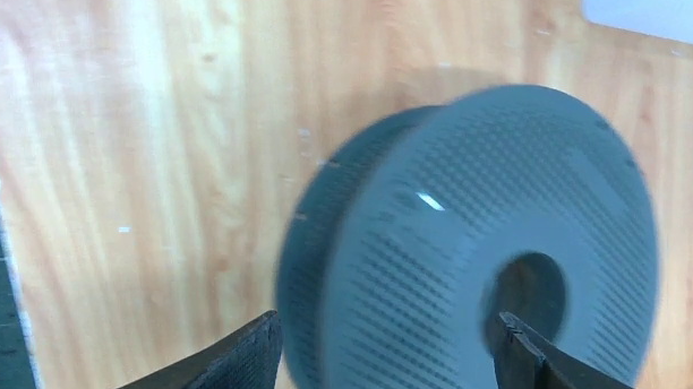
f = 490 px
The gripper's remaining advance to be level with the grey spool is 6.0 centimetres.
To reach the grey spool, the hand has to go right.
